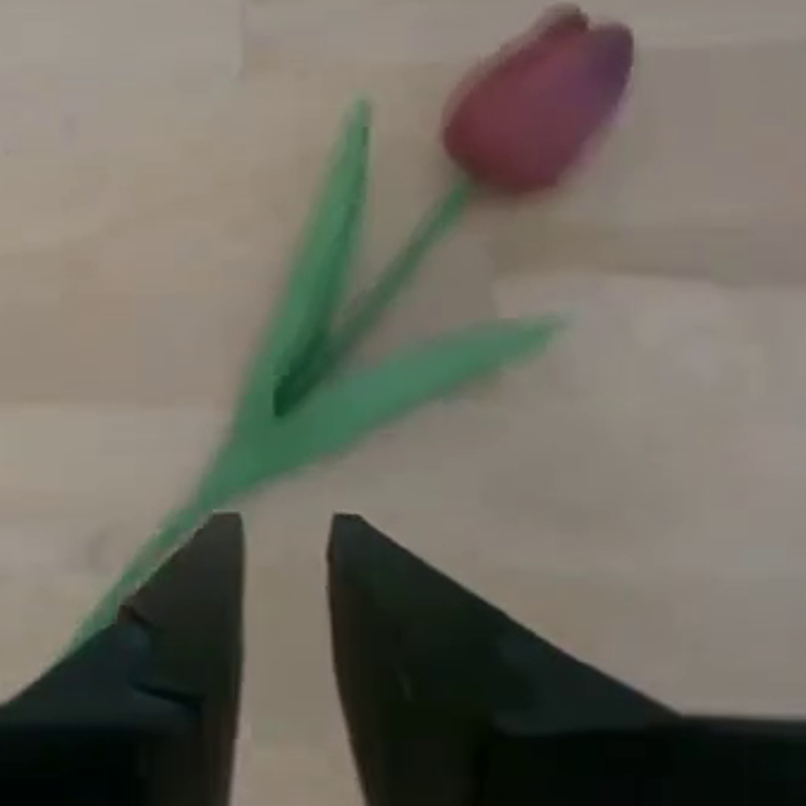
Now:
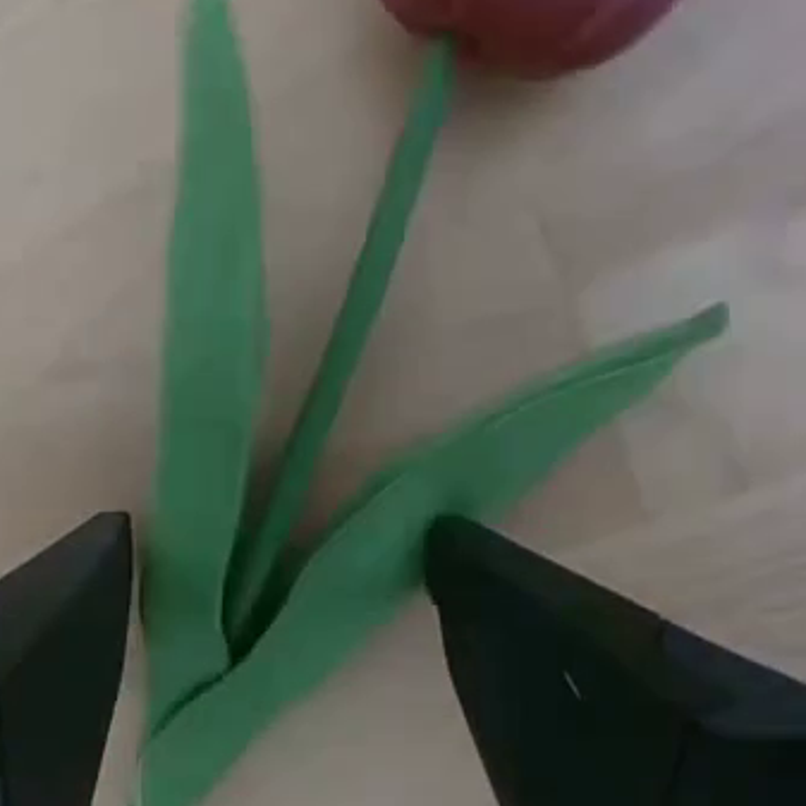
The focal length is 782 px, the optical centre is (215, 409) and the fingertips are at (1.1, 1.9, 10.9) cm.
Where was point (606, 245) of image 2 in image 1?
[527, 263]
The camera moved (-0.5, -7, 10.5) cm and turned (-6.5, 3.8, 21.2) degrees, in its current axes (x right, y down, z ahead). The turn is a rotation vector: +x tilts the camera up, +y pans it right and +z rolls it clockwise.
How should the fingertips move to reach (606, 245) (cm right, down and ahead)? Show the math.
Match in image 1: (527, 263)
Lens distortion: small
Without the rotation = (527, 263) rotated by (6.5, -3.8, -21.2) degrees = (389, 79)
Disparity in x = 389 - 606 = -217 px
Pixels from centre = 389 - 215 = 174 px
Depth = (focal length * move right - pixels from centre * move ahead) / disparity = (782 * (-0.5) - 174 * 10.5) / (-217) = (-391 - 1827) / (-217) = -2218 / (-217) = 10.2 cm
Right of the camera = (x - centre x) * depth / focal length = (606 - 215) * 10.2 / 782 = 5.1 cm
Down from the camera = (y - centre y) * depth / focal length = (245 - 409) * 10.2 / 782 = -2.1 cm
From the fingertips = (right, down, depth) - fingertips = (5.1, -2.1, 10.2) - (1.1, 1.9, 10.9) = (4.0, -4.0, -0.7) cm
Between the fingers? no
